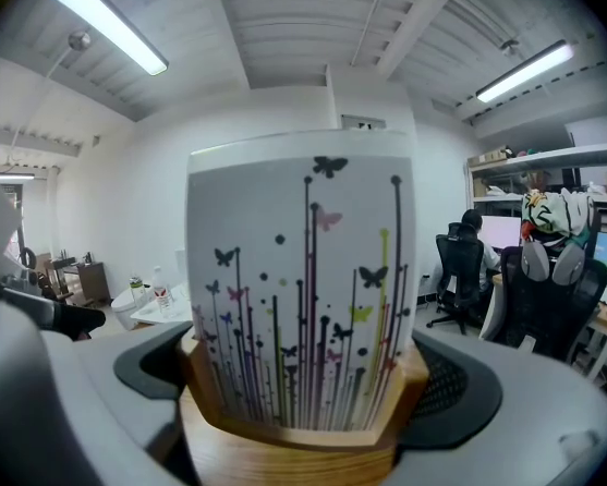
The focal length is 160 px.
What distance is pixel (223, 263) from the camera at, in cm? Approximately 8.0 cm
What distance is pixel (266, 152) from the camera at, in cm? Approximately 7.5 cm
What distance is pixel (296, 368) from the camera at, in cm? Approximately 7.9 cm
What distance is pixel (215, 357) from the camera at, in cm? Approximately 8.6 cm
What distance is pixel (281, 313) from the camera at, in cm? Approximately 7.7 cm
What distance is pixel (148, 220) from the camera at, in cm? Approximately 154.9 cm
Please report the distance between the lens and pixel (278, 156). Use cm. Approximately 7.4 cm
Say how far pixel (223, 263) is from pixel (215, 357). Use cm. Approximately 6.8 cm
